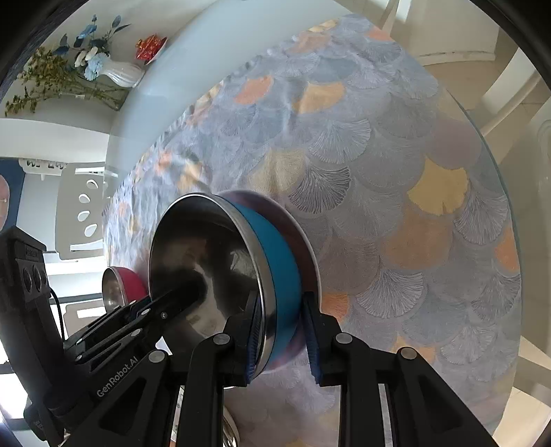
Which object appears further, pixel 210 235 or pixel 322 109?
pixel 322 109

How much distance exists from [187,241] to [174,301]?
48 mm

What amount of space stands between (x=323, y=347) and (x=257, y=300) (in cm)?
4.2

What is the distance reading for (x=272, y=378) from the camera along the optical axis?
187 millimetres

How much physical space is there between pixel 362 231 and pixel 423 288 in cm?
6.8

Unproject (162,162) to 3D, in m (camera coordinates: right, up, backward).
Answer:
(-0.187, 0.105, -0.314)

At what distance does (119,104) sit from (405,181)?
892 mm

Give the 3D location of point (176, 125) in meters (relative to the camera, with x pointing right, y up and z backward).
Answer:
(-0.164, 0.168, -0.307)

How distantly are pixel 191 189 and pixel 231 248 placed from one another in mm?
148

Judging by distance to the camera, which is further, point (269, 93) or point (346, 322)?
point (269, 93)

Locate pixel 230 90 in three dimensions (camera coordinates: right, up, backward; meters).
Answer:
(-0.062, 0.187, -0.253)

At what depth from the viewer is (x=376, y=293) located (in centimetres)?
14.9

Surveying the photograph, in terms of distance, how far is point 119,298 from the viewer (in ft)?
0.976

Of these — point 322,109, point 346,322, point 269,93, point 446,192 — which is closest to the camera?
point 446,192

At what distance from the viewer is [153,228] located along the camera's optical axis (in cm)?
30.7

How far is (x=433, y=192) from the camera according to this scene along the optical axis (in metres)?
0.132

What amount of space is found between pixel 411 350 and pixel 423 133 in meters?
0.164

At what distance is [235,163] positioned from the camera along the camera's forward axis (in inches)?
9.06

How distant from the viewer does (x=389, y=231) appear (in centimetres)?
14.8

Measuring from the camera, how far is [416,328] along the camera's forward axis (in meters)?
0.128

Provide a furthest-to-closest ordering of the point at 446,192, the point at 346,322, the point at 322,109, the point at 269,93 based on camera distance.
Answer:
the point at 269,93 → the point at 322,109 → the point at 346,322 → the point at 446,192

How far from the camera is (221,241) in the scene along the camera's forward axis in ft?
0.512

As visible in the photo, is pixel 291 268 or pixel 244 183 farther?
pixel 244 183
